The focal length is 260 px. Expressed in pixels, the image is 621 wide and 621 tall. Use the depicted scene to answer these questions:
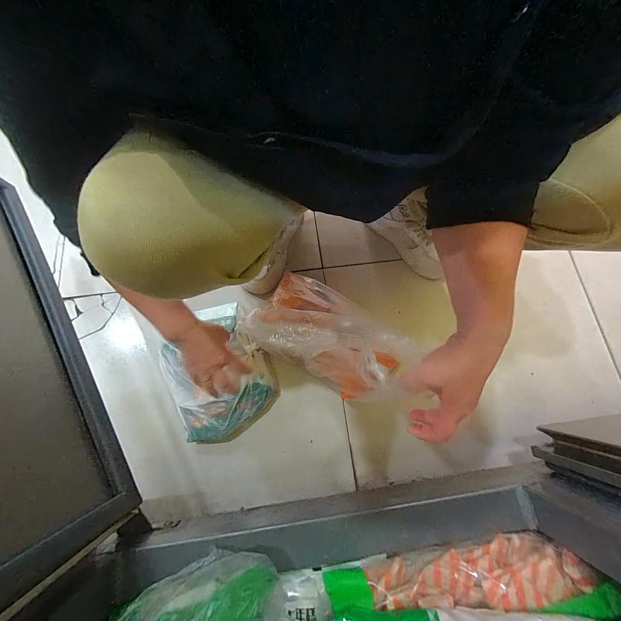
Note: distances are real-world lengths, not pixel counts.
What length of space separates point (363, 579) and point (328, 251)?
1.824 feet

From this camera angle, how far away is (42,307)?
0.392m

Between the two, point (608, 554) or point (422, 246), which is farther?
point (422, 246)

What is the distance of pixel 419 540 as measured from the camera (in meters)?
0.343

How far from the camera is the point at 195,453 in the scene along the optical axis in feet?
1.677

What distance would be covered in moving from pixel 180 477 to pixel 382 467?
1.280 feet

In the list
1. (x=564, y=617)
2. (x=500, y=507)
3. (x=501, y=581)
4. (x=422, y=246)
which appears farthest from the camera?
(x=422, y=246)

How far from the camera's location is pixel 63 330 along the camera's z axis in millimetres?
393

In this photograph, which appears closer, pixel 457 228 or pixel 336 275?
pixel 457 228

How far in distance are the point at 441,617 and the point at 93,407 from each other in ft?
1.604

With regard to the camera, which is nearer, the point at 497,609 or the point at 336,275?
the point at 497,609

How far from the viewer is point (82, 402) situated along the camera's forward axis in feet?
1.196

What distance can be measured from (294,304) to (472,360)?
0.312 meters

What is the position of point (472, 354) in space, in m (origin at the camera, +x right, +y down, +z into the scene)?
(0.153, 0.042, 0.245)

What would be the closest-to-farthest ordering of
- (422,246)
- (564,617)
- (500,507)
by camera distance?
1. (564,617)
2. (500,507)
3. (422,246)

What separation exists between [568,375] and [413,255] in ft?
1.402

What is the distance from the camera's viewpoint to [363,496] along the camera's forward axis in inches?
15.19

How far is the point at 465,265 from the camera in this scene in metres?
0.266

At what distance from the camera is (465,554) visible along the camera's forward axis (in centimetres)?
33.6

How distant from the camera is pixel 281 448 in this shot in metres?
0.513

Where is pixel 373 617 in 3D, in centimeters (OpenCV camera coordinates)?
(6.6, 32.1, 27.3)

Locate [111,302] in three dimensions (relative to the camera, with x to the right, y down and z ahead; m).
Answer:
(-0.447, -0.019, 0.585)

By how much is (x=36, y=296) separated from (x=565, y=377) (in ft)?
3.285
